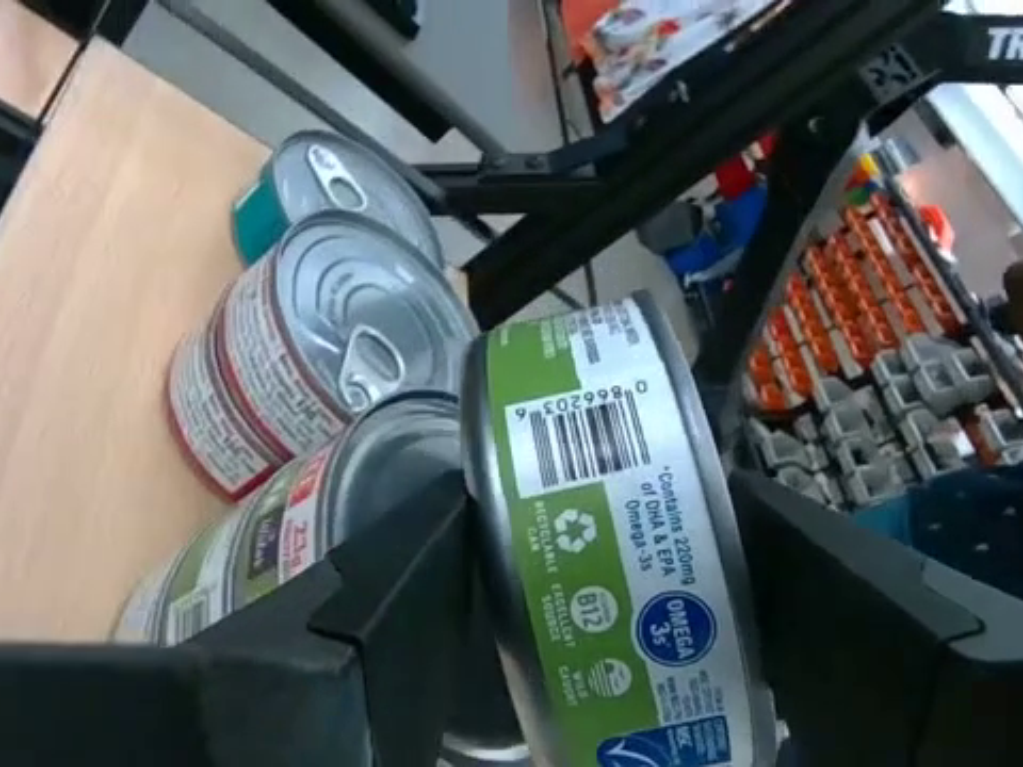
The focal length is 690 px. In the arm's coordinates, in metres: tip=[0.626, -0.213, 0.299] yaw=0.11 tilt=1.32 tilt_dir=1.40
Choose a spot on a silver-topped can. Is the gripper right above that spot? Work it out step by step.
Silver-topped can: at (322, 173)
Going straight down, the gripper lands at: (162, 747)
Error right in the picture ≈ -0.042 m (as if seen from straight overhead; perspective puts the point's pixel right of the landing spot)
Error up in the picture ≈ 0.192 m
Picture right, in the arm's axes = (cos(yaw), sin(yaw)) = (cos(0.11), sin(0.11)) = (0.994, 0.110)
Picture up, in the arm's axes = (-sin(yaw), cos(yaw)) = (-0.110, 0.994)
Move = error right × picture right + error up × picture up = -0.042 × (0.994, 0.110) + 0.192 × (-0.110, 0.994) = (-0.063, 0.186) m
New position = tip + move = (0.626, -0.213) + (-0.063, 0.186) = (0.563, -0.027) m
Length of the move = √((-0.063)² + 0.186²) = 0.196 m
Lined up (within 0.02 m)? 0.196 ≥ 0.02, so no
